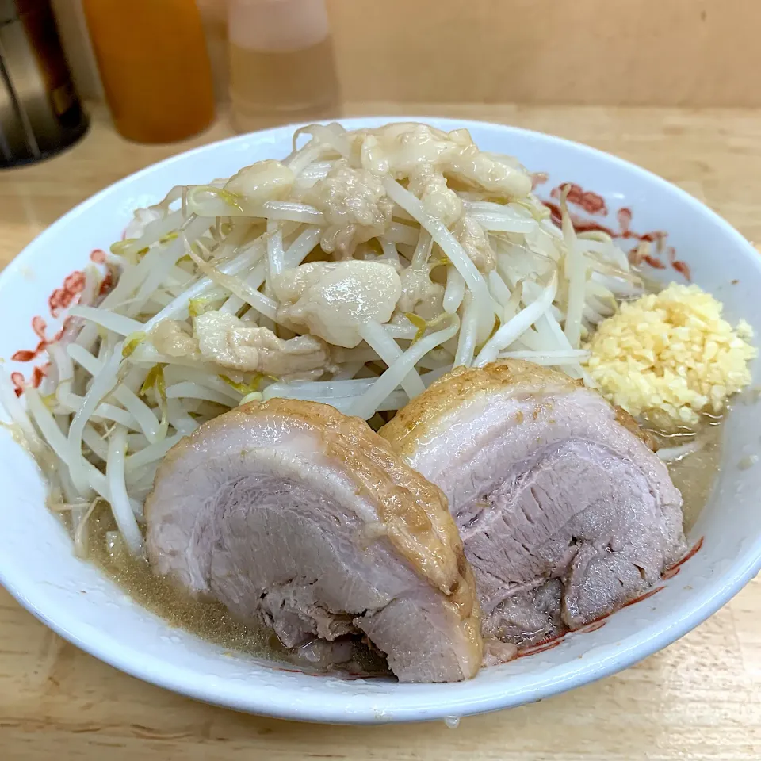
estimated depth of pixel <482, 306>	11.9in
the chashu pork slice at <317, 537> depth	10.0in
distance from the chashu pork slice at <317, 537> to the minced garlic at <671, 355>	5.3in
range to the minced garlic	12.5in
depth reading for pixel <364, 212>	11.6in
